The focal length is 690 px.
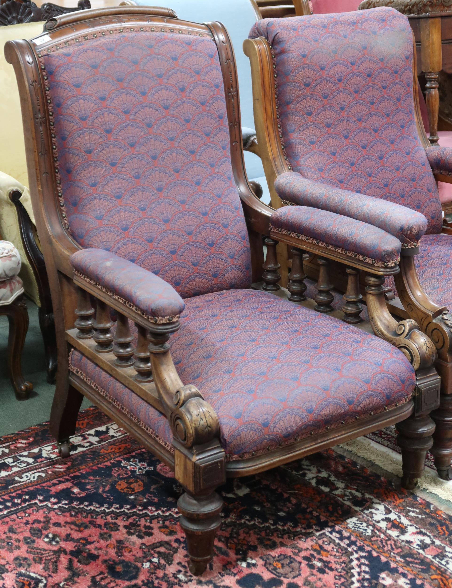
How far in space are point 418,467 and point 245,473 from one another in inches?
23.6

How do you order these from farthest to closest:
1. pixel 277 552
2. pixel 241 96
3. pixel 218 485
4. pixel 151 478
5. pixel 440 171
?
pixel 241 96
pixel 440 171
pixel 151 478
pixel 277 552
pixel 218 485

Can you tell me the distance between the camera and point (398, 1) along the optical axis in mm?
3354

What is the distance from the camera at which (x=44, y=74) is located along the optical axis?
5.77ft

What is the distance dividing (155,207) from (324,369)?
698mm

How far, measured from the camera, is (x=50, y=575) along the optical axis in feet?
5.15

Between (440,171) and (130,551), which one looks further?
(440,171)

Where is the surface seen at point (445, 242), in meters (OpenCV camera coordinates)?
(0.72, -0.17, 2.25)

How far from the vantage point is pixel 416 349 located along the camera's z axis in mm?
1640

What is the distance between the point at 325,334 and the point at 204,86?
0.81m

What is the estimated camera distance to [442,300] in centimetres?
183

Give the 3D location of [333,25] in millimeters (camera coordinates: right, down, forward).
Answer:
(345, -859, 2207)

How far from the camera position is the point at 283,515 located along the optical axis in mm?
1750

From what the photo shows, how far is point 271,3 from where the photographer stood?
13.5ft

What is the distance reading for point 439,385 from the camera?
168 cm

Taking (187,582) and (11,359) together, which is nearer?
(187,582)

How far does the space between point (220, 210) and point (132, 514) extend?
2.84 ft

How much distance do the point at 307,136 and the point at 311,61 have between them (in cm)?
23

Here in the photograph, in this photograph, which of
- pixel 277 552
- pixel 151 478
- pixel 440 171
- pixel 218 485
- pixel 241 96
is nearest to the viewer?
pixel 218 485

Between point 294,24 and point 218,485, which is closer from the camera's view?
point 218,485

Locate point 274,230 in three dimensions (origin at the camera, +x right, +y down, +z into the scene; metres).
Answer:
(0.14, -0.18, 1.97)

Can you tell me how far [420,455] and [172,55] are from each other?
1.26 meters

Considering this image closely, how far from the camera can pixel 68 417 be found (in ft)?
6.48
